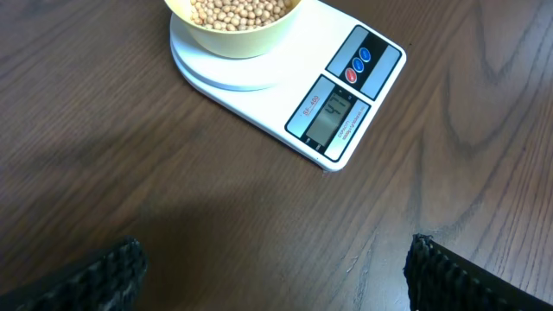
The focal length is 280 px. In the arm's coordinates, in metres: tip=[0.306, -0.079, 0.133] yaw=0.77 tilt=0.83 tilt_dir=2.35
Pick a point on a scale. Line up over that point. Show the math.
Scale: at (308, 90)
Where the gripper would land: (277, 261)
Gap right in the image ≈ 0.027 m
Gap up in the image ≈ 0.145 m
Image right, in the arm's axes = (cos(yaw), sin(yaw)) = (cos(0.77), sin(0.77)) = (0.718, 0.696)
Image up, in the arm's axes = (-sin(yaw), cos(yaw)) = (-0.696, 0.718)
Move = gap right × image right + gap up × image up = 0.027 × (0.718, 0.696) + 0.145 × (-0.696, 0.718) = (-0.082, 0.123) m
Target = tip + move = (0.306, -0.079) + (-0.082, 0.123) = (0.224, 0.044) m
Distance to move = √((-0.082)² + 0.123²) = 0.148 m
Lined up before moving (within 0.02 m)? 0.148 ≥ 0.02, so no
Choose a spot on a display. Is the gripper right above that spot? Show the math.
Display: at (333, 113)
Where the gripper would land: (277, 261)
Gap right in the image ≈ 0.050 m
Gap up in the image ≈ 0.125 m
Image right, in the arm's axes = (cos(yaw), sin(yaw)) = (cos(0.77), sin(0.77)) = (0.718, 0.696)
Image up, in the arm's axes = (-sin(yaw), cos(yaw)) = (-0.696, 0.718)
Move = gap right × image right + gap up × image up = 0.050 × (0.718, 0.696) + 0.125 × (-0.696, 0.718) = (-0.051, 0.125) m
Target = tip + move = (0.306, -0.079) + (-0.051, 0.125) = (0.255, 0.046) m
Distance to move = √((-0.051)² + 0.125²) = 0.135 m
Lined up (within 0.02 m)? 0.135 ≥ 0.02, so no
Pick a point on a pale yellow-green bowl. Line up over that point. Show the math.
Pale yellow-green bowl: at (235, 44)
Where the gripper would land: (277, 261)
Gap right in the image ≈ -0.033 m
Gap up in the image ≈ 0.156 m
Image right, in the arm's axes = (cos(yaw), sin(yaw)) = (cos(0.77), sin(0.77)) = (0.718, 0.696)
Image up, in the arm's axes = (-sin(yaw), cos(yaw)) = (-0.696, 0.718)
Move = gap right × image right + gap up × image up = -0.033 × (0.718, 0.696) + 0.156 × (-0.696, 0.718) = (-0.132, 0.089) m
Target = tip + move = (0.306, -0.079) + (-0.132, 0.089) = (0.174, 0.010) m
Distance to move = √((-0.132)² + 0.089²) = 0.159 m
Lined up before moving (within 0.02 m)? 0.159 ≥ 0.02, so no
